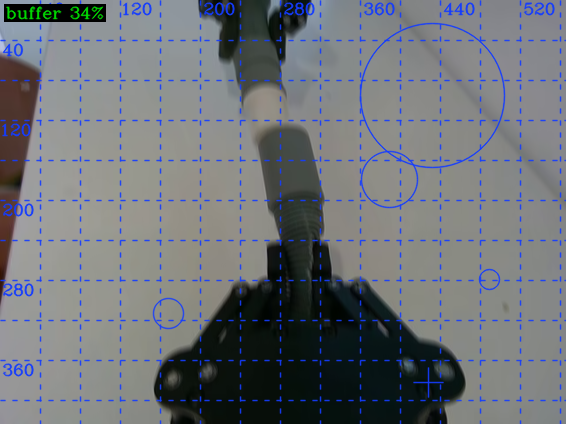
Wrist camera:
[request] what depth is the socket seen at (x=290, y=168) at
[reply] 6.9 inches
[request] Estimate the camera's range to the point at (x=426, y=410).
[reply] 3.8 inches
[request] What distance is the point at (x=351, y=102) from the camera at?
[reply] 15.5 inches
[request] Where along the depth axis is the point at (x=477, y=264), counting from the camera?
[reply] 11.6 inches
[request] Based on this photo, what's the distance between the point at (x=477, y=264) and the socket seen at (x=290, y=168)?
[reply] 8.3 inches
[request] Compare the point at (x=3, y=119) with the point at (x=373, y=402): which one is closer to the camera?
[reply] The point at (x=373, y=402)
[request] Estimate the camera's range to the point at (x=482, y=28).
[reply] 18.0 inches
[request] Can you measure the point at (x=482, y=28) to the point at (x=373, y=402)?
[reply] 20.6 inches
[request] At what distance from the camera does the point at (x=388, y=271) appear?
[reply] 10.4 inches
